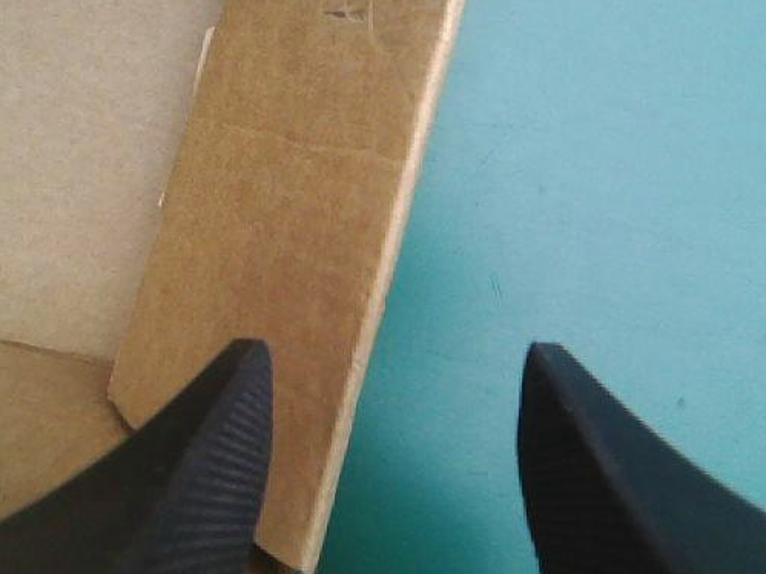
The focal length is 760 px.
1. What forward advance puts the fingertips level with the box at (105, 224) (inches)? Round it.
5
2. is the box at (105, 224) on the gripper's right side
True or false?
False.
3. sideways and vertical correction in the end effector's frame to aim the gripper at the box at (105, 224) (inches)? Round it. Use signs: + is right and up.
[-4, -1]
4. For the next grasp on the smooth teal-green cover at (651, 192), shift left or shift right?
right
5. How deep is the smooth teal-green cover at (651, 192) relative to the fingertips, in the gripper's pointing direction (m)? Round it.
0.14
